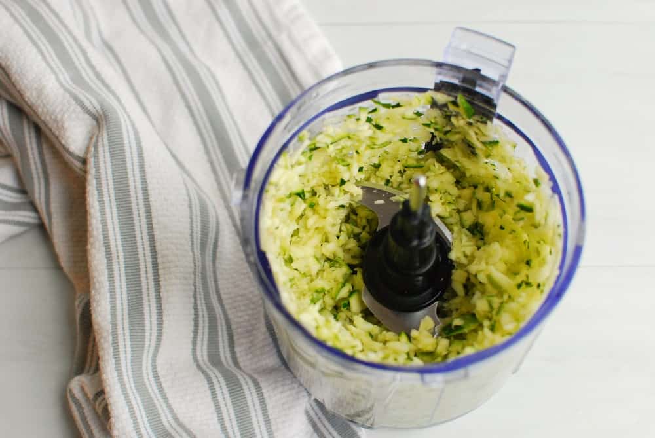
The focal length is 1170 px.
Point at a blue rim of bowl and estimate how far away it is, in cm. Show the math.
Pixel: (461, 359)
Edges: (243, 192), (576, 268)
Span in the image = √((576 - 243)² + (268 - 192)²) = 342 px
Actual span ≈ 12.5 cm
Distance from the camera = focal length · actual span / span in the image = 1170 · 12.5 / 342 = 42.8 cm
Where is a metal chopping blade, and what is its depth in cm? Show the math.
Pixel: (385, 215)
Edges: (384, 186), (407, 332)
Span in the image = √((407 - 384)² + (332 - 186)²) = 148 px
Actual span ≈ 6.4 cm
Distance from the camera = focal length · actual span / span in the image = 1170 · 6.4 / 148 = 50.6 cm
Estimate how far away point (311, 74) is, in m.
0.589
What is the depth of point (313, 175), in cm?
49.8
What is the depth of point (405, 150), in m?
0.509
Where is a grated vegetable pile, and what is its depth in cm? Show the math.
Pixel: (457, 194)
Edges: (263, 209), (559, 241)
Span in the image = √((559 - 263)² + (241 - 209)²) = 298 px
Actual span ≈ 12.4 cm
Distance from the camera = focal length · actual span / span in the image = 1170 · 12.4 / 298 = 48.7 cm
